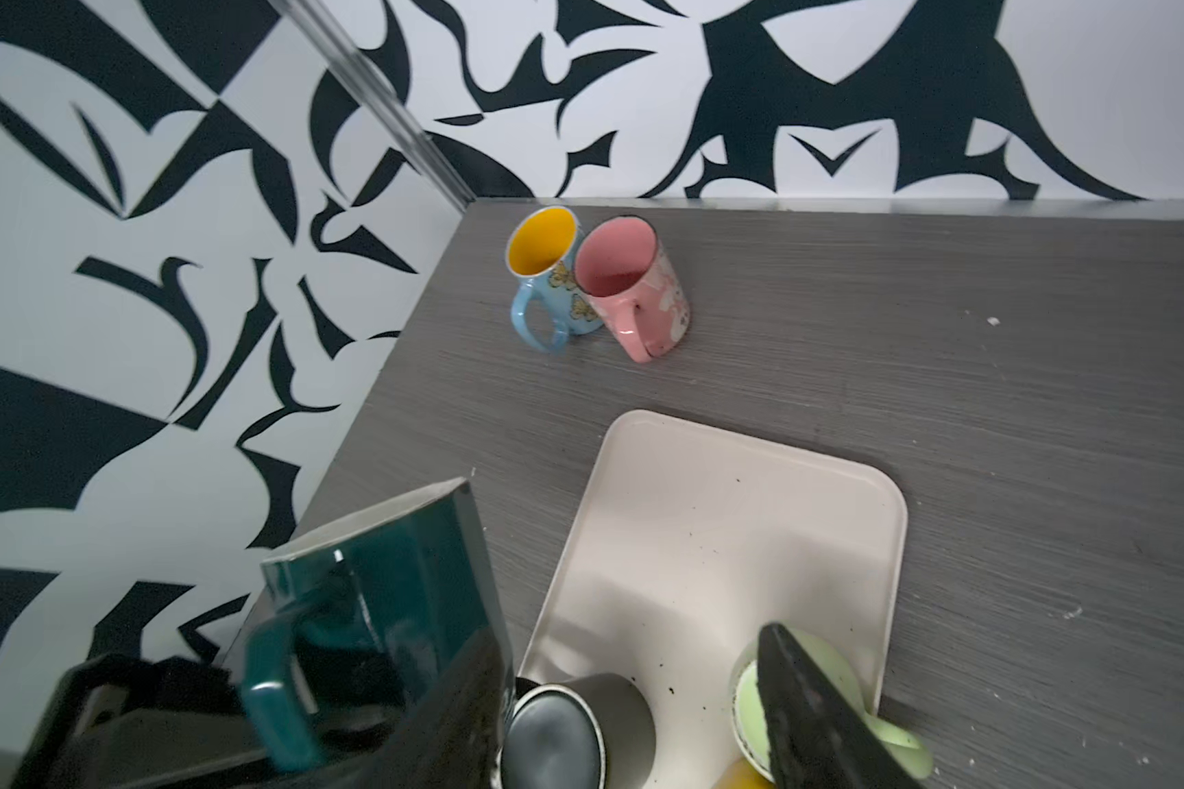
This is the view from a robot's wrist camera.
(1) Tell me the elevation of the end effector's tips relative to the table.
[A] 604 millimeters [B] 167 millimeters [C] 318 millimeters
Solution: C
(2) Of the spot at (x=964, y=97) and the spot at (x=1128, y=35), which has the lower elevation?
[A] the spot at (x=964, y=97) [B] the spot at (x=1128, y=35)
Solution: A
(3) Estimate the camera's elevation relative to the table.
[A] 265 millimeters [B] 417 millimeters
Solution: B
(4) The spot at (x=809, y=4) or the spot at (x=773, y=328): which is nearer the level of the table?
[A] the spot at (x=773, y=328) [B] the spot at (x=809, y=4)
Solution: A
